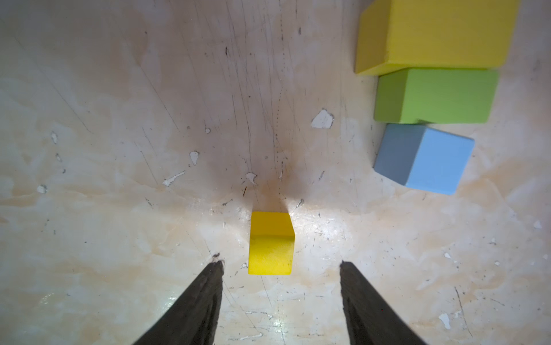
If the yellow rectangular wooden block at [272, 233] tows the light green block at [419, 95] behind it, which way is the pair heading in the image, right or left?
Left.
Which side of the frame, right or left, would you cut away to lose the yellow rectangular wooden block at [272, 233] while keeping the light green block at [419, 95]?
Left.
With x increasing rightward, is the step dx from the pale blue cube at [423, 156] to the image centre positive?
No.
